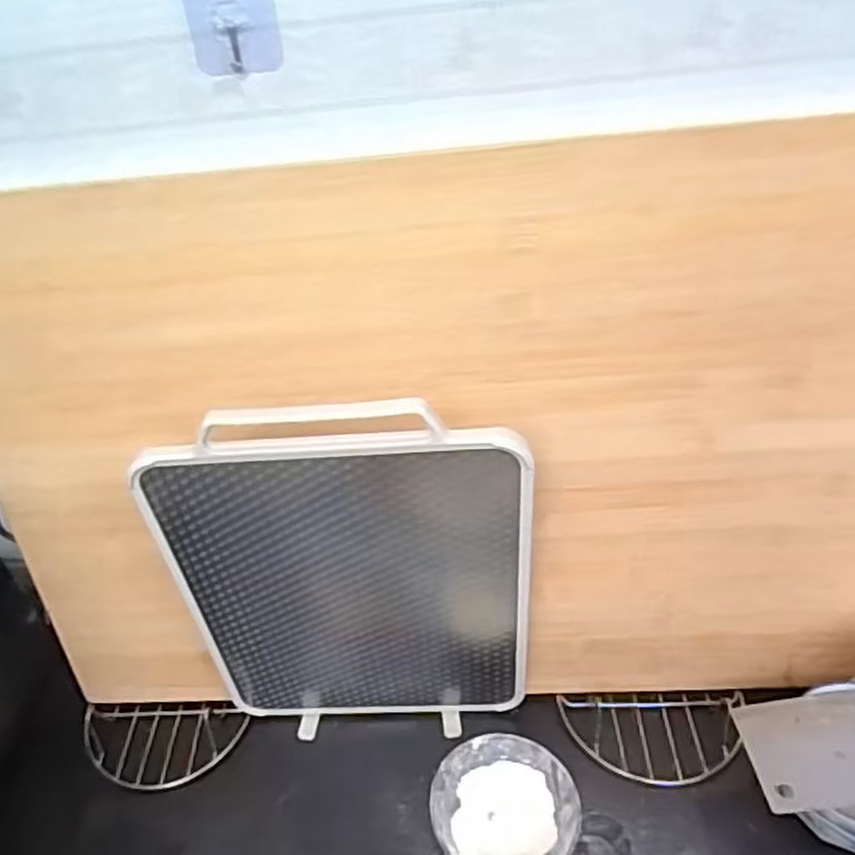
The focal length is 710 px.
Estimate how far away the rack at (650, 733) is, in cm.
67.1
